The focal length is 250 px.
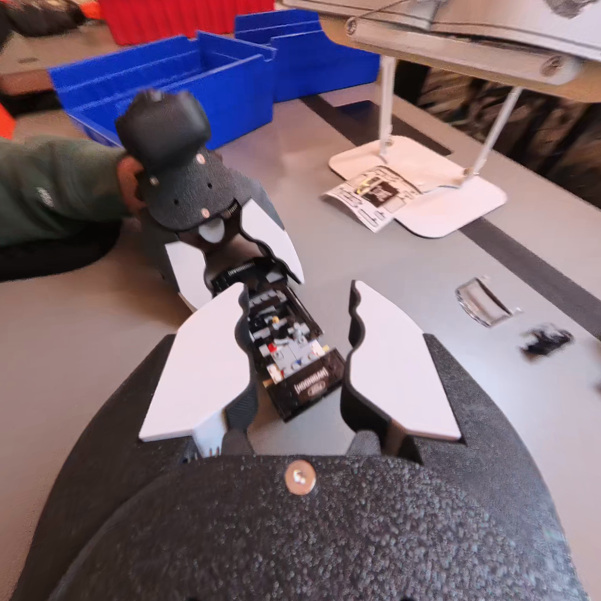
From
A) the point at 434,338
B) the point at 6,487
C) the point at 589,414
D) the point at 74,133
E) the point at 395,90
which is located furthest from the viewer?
the point at 395,90

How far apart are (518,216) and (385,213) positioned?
0.180m

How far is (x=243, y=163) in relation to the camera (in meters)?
0.415

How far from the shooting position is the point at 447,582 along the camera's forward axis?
0.124ft

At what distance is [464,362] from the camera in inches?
8.98

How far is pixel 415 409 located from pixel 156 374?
74 mm

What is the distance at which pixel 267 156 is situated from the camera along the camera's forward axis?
42.8 centimetres

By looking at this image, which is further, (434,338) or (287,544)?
(434,338)

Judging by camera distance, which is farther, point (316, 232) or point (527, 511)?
point (316, 232)

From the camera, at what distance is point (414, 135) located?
459 millimetres

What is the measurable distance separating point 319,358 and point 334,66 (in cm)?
64.1

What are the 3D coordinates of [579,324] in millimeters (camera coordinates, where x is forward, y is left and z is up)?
(248, -274, -24)

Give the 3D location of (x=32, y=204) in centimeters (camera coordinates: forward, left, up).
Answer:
(24.8, 26.4, 9.5)

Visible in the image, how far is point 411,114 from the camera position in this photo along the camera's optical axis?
509mm

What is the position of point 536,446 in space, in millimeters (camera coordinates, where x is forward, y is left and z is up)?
(191, -179, -111)

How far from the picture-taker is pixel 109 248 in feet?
1.013

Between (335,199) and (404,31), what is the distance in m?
0.171

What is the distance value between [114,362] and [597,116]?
2.137 m

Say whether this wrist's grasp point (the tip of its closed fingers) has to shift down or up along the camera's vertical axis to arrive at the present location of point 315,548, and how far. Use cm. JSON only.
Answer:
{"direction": "down", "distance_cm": 4.8}

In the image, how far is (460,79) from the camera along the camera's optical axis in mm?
2410

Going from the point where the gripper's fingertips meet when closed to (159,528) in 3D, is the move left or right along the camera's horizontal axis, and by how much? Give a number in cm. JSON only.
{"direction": "left", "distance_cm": 2.4}

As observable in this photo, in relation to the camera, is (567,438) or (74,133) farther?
(74,133)

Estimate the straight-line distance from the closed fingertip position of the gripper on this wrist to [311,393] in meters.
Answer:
0.089

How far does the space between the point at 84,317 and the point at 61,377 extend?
6.2 cm

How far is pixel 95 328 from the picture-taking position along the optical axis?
0.821ft

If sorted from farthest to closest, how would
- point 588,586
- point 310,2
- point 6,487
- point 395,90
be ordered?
point 395,90 → point 310,2 → point 6,487 → point 588,586

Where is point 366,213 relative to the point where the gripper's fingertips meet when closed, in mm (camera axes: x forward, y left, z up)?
(185, -86, 105)
